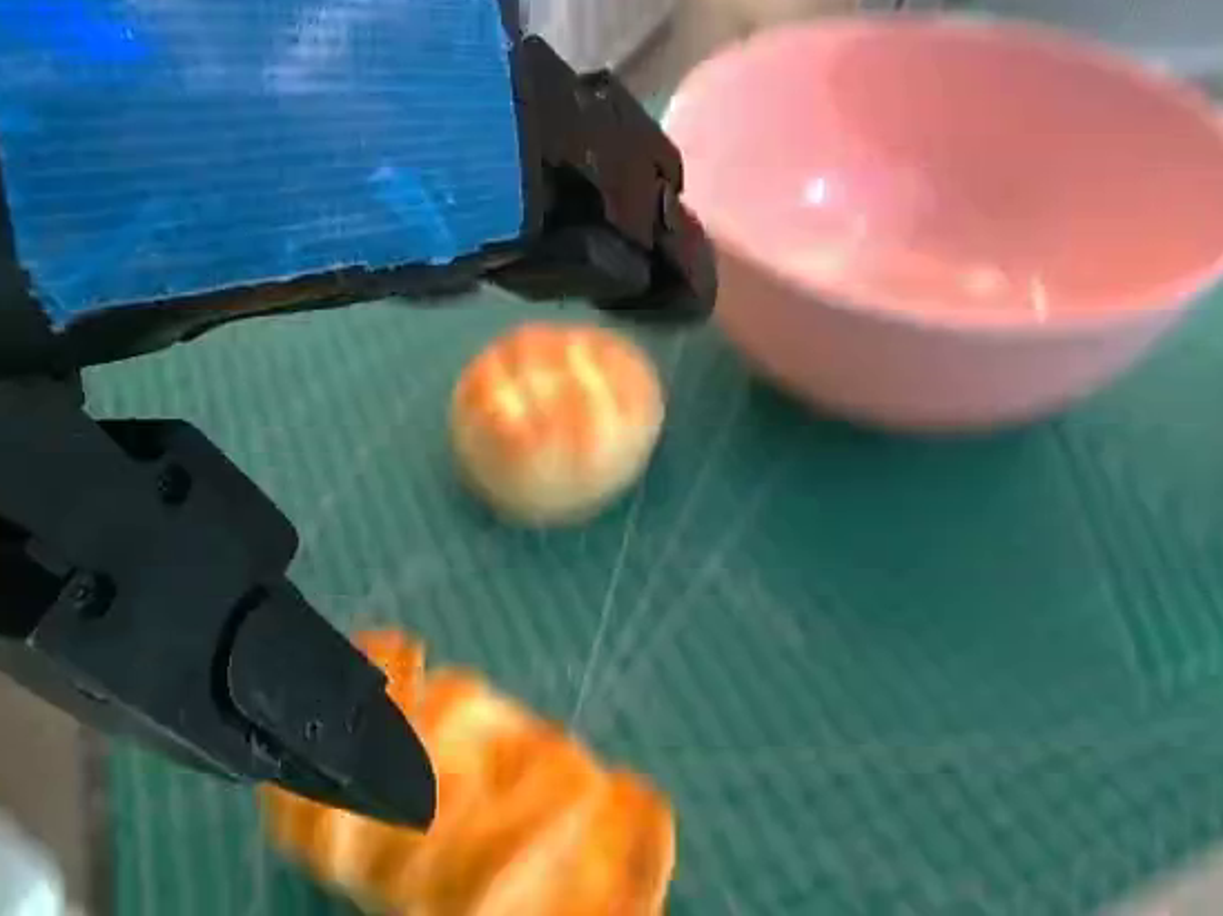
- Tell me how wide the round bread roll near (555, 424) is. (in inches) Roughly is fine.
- 3 inches.
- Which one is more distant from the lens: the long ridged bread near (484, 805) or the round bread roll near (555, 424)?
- The round bread roll.
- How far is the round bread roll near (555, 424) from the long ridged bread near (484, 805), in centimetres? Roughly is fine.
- 13 centimetres.
